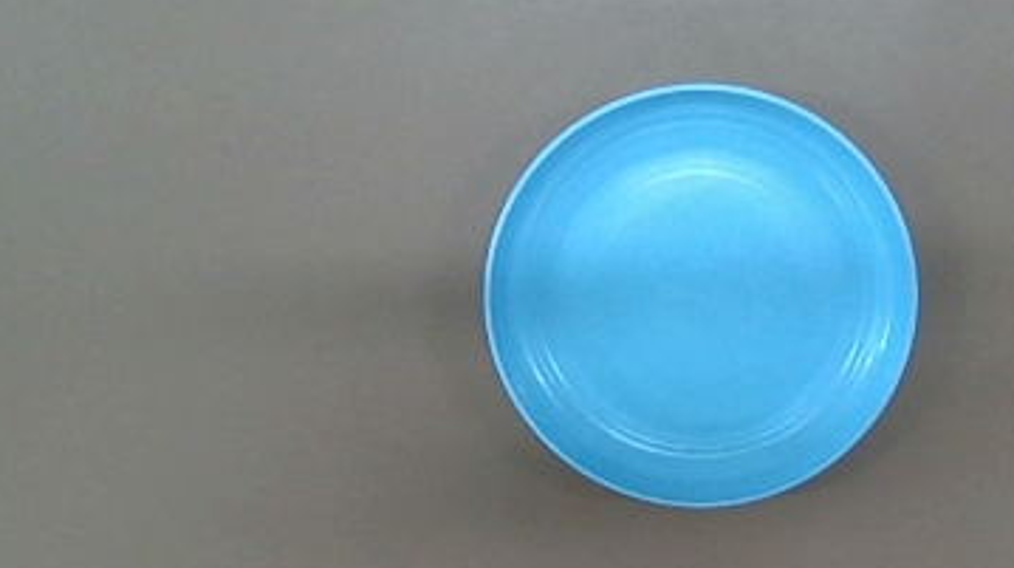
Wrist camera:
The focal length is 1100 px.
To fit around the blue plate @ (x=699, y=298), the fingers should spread 0.198 metres.
